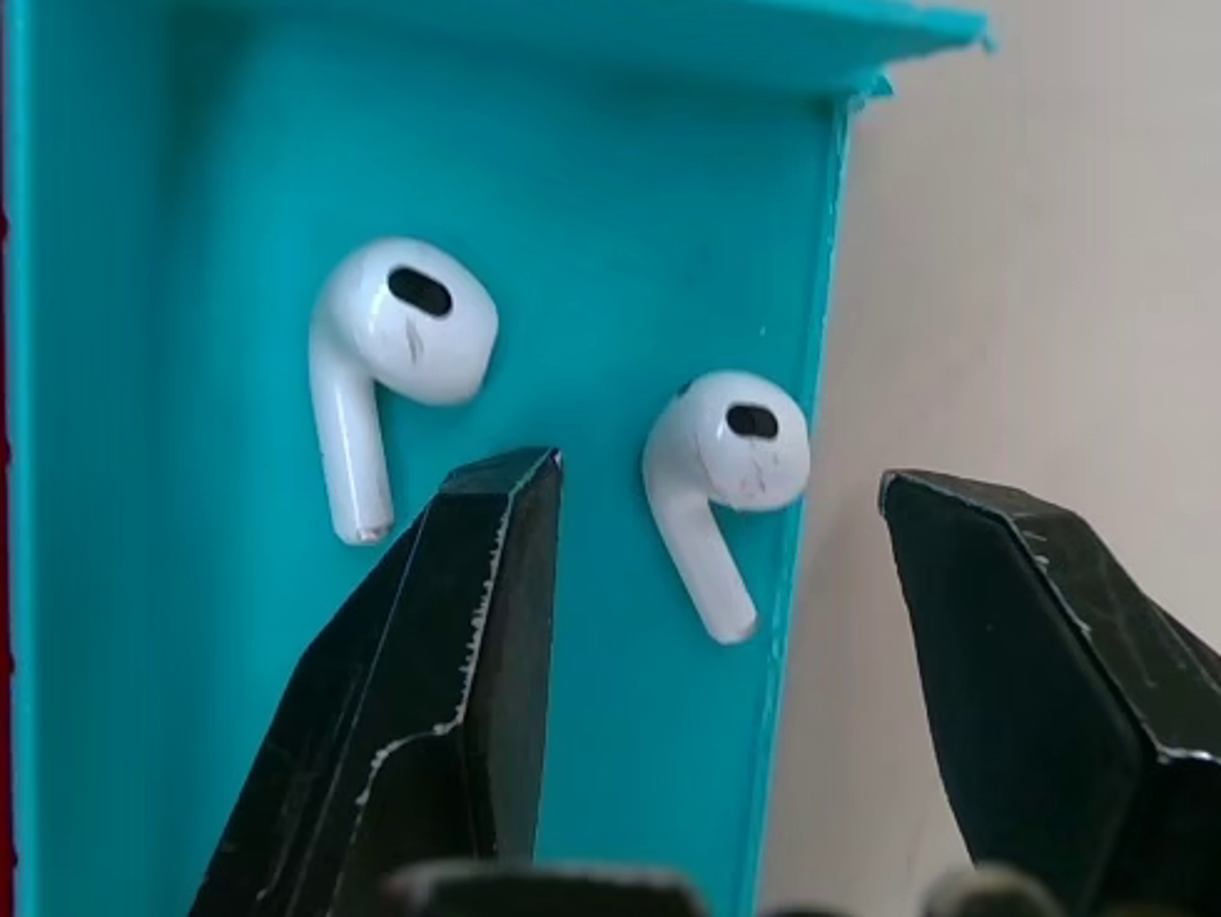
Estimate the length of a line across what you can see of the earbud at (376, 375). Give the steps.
Actual size ≈ 2.5 cm
Endpoints: (322, 462), (451, 258)
Size in the image = √((451 - 322)² + (462 - 258)²) = 241 px
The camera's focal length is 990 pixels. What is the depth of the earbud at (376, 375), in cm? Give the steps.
Distance from the camera = focal length · actual size / size in the image = 990 · 2.5 / 241 = 10.3 cm
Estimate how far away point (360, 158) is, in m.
0.101
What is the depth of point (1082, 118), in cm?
11.7
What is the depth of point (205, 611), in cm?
10.7
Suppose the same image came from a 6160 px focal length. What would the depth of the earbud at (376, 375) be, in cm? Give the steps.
Distance from the camera = focal length · actual size / size in the image = 6160 · 2.5 / 241 = 63.9 cm
